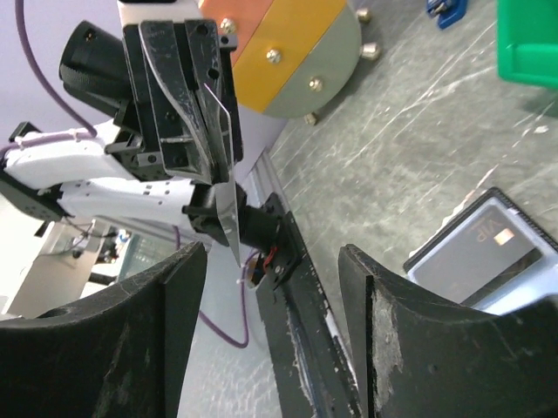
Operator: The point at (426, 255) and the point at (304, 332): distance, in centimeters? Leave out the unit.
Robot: 18.5
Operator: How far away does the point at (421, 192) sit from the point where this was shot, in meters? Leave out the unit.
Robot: 0.338
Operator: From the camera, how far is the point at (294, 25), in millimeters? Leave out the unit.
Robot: 465
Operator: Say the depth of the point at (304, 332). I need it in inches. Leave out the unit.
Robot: 16.1
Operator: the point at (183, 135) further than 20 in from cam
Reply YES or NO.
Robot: NO
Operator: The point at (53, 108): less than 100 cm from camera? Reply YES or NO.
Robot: YES
